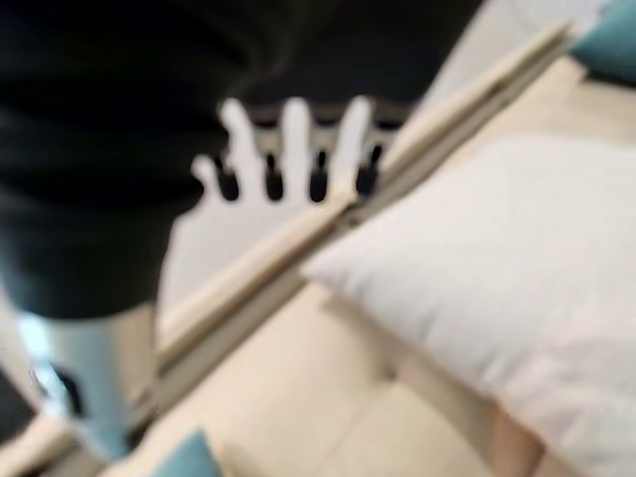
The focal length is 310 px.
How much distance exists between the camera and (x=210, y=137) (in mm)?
62

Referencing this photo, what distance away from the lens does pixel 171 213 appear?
0.07 meters

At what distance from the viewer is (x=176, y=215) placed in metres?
0.07

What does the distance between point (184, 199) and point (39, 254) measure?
0.03 metres

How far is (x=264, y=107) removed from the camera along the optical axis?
3.93 inches

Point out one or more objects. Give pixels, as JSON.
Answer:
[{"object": "white pillow", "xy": [497, 287]}]

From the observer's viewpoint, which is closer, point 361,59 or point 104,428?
point 361,59

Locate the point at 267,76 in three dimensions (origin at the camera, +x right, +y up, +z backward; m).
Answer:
(-0.008, 0.039, -0.068)

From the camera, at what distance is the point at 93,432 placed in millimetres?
105

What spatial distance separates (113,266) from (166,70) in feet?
0.14

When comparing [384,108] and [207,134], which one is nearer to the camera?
[207,134]

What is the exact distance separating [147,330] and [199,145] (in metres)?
0.05

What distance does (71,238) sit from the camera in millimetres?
61

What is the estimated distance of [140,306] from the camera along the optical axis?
0.254ft

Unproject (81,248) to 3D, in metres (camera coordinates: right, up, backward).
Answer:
(-0.044, 0.001, -0.063)

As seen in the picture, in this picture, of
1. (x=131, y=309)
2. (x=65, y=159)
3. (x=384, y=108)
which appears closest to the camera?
(x=65, y=159)

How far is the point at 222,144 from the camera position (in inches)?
2.57

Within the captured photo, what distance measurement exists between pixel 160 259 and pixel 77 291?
0.059 feet
